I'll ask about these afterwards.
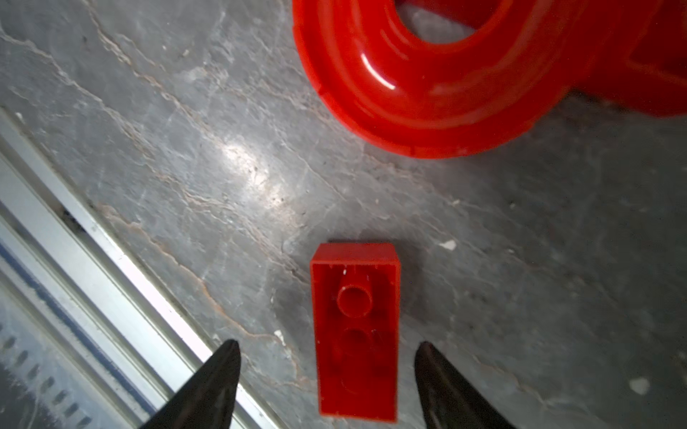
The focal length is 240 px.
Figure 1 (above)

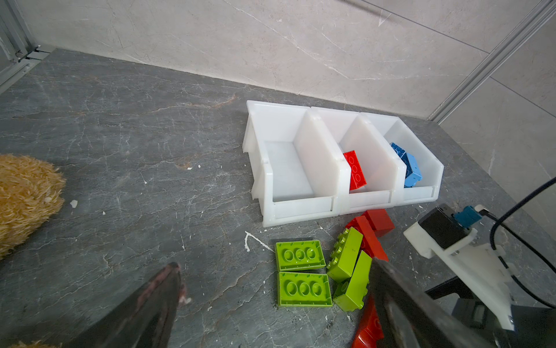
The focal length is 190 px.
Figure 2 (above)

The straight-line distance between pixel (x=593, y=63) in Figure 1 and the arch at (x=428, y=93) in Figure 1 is 44 mm.
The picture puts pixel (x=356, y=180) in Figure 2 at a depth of 348 mm.
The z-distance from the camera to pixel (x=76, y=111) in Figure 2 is 304 mm.
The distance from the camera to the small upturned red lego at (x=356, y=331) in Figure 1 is 97 mm.
